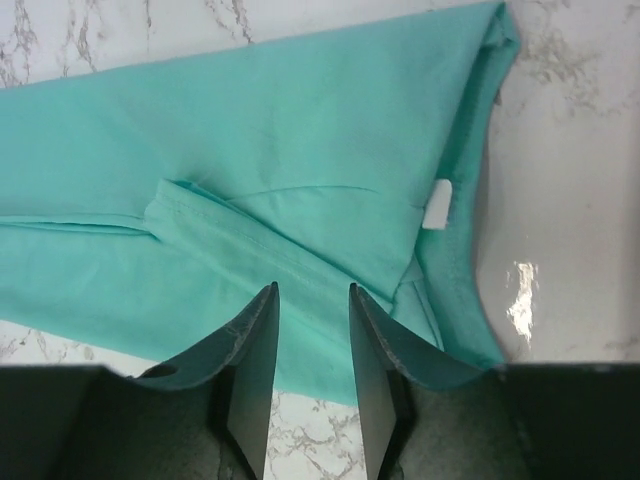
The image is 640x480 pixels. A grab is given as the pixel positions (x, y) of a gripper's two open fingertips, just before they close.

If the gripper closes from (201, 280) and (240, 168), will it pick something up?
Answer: Yes

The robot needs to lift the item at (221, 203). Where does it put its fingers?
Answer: [[202, 284], [230, 165]]

